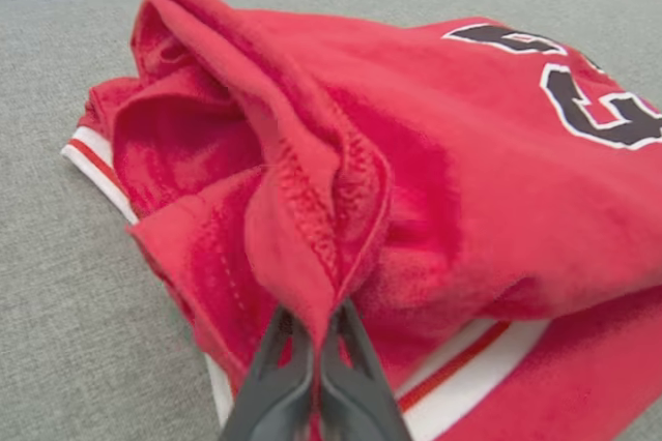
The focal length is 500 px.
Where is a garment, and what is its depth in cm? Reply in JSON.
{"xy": [421, 171], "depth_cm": 12.1}
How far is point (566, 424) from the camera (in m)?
0.13
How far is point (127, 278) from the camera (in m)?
0.15
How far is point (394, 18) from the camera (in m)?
0.30
